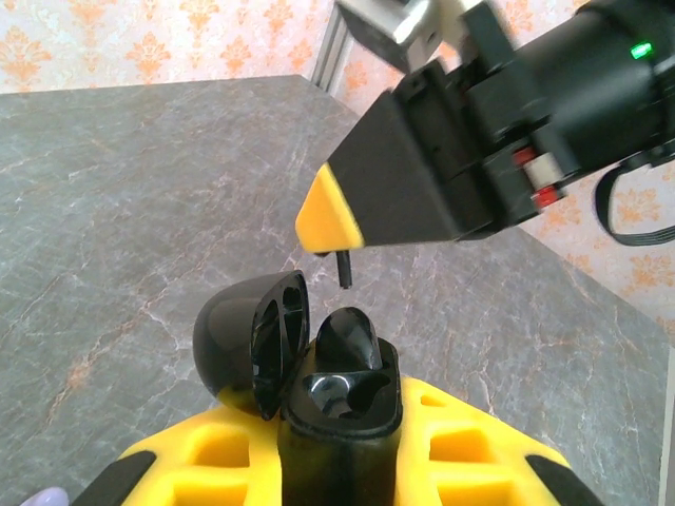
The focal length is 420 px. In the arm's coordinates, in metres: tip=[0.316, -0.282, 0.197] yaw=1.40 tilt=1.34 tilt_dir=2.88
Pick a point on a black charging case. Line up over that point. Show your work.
Black charging case: at (340, 405)
Going straight down, the gripper lands at: (337, 407)
Gap right in the image ~ -0.005 m
Gap up in the image ~ -0.009 m
Image right, in the arm's axes = (cos(yaw), sin(yaw)) = (cos(1.40), sin(1.40)) = (0.170, 0.985)
Image up, in the arm's axes = (-sin(yaw), cos(yaw)) = (-0.985, 0.170)
Move = gap right * image right + gap up * image up = -0.005 * (0.170, 0.985) + (-0.009) * (-0.985, 0.170) = (0.008, -0.006) m
New position = tip + move = (0.316, -0.282) + (0.008, -0.006) = (0.324, -0.288) m
Distance to move = sqrt(0.008**2 + (-0.006)**2) = 0.010 m
Lined up before the move (within 0.02 m)? 0.010 < 0.02, so yes
